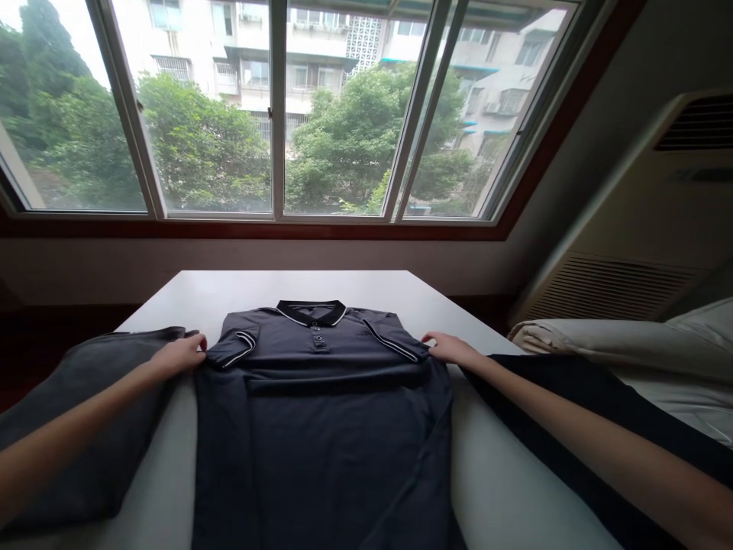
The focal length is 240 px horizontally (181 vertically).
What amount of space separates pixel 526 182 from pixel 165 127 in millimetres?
5923

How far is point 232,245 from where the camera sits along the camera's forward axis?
54.10 inches

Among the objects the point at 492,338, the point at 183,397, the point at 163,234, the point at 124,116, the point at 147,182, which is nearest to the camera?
the point at 183,397

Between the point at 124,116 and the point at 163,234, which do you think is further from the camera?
the point at 163,234

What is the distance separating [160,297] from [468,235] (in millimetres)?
2049

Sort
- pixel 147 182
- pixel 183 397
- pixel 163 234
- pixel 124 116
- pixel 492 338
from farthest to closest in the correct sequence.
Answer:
pixel 163 234
pixel 147 182
pixel 124 116
pixel 492 338
pixel 183 397

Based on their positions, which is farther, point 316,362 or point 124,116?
point 124,116

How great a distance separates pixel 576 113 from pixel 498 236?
943 mm

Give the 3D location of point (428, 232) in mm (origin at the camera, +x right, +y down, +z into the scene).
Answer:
(420, -417, 1930)

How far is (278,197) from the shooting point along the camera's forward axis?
1.281 meters

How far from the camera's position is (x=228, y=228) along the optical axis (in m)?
1.316

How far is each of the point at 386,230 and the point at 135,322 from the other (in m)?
1.574

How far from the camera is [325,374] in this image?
1.391ft

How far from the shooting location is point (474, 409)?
1.430 ft

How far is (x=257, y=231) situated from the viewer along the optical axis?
54.56 inches

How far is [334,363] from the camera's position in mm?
454

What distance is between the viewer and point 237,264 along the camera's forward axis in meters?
1.394

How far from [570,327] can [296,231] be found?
1.440 metres

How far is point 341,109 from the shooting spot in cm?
707.5

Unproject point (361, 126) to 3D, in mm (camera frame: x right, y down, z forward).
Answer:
(-216, -6230, 7693)

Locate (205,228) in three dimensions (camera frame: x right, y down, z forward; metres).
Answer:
(-0.982, -0.390, 1.262)

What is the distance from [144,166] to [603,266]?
2686mm

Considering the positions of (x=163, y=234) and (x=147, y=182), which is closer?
(x=147, y=182)
